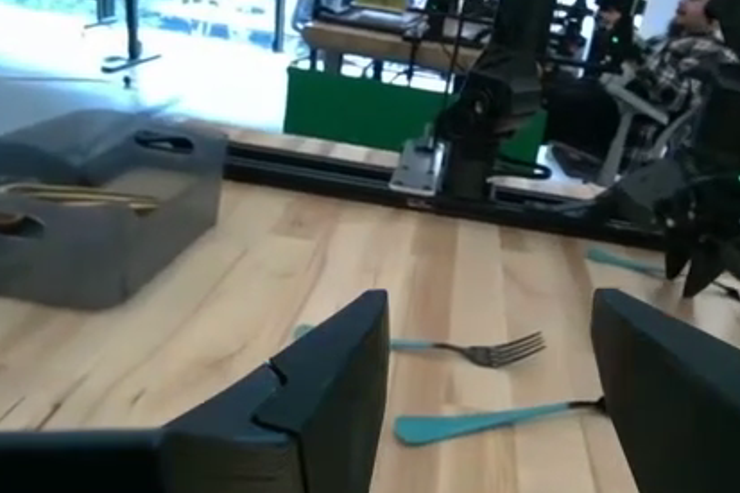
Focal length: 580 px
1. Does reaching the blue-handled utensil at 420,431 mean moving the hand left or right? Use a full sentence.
Horizontally, the blue-handled utensil at 420,431 is offset from the gripper to the left.
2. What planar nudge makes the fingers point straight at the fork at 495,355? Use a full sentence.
The lateral and vertical move bringing the gripper in line with the fork at 495,355 is 29 millimeters right and 180 millimeters down.
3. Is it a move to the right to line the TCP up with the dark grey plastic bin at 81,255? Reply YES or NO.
NO
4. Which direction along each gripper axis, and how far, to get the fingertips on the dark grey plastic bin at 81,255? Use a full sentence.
Measured from the fingertips in the end effector's frame, the dark grey plastic bin at 81,255 lies 244 millimeters left, 97 millimeters down and 246 millimeters forward.
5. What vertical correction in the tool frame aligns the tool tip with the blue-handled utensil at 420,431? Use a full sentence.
The up/down offset of the blue-handled utensil at 420,431 from the tool axis, in the gripper's own frame, is 178 millimeters down.
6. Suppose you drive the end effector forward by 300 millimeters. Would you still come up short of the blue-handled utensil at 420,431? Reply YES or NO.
NO
